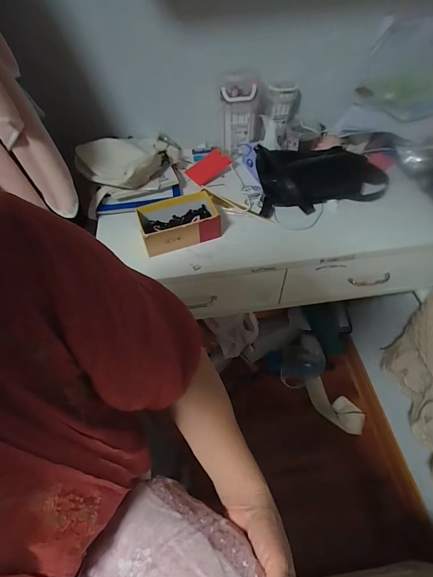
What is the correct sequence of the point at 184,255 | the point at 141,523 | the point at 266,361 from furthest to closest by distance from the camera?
the point at 266,361 > the point at 184,255 > the point at 141,523

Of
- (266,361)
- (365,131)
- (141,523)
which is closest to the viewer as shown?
(141,523)

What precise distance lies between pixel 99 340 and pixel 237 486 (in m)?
0.27

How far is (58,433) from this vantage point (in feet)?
0.73

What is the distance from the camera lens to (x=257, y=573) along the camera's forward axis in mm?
316

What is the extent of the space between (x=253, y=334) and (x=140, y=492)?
2.709ft

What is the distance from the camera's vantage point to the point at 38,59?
33.36 inches

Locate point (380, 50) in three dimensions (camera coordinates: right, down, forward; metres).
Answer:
(0.428, -0.623, 0.813)

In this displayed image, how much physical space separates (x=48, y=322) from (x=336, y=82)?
3.453ft

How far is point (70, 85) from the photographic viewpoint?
34.49 inches

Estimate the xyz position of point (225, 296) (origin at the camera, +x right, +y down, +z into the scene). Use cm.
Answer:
(2.2, 1.9, 75.0)

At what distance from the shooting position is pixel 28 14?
77.0 centimetres

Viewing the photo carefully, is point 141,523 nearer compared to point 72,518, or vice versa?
point 72,518

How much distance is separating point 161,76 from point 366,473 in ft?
4.56

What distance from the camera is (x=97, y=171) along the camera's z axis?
2.379 ft

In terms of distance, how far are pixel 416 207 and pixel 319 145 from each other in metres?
0.32

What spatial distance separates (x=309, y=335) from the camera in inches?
51.32

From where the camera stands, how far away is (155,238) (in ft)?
2.16

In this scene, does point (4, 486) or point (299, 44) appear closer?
point (4, 486)

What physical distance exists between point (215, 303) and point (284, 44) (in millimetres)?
646

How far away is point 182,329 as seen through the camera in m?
0.35

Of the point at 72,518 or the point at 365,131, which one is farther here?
the point at 365,131

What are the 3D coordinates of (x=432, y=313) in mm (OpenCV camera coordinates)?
(557, 64, 801)
